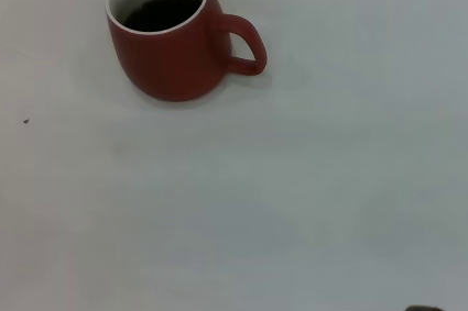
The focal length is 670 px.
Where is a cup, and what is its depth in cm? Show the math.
Position in the image: (174, 43)
Opposite edges: (115, 52), (222, 10)
Size in the image = sqrt((222 - 115)^2 + (52 - 10)^2) = 115 px
Actual size ≈ 9.2 cm
Distance from the camera = focal length * actual size / size in the image = 670 * 9.2 / 115 = 53.6 cm
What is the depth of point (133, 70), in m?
0.55
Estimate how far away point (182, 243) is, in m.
0.51
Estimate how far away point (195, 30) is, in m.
0.51
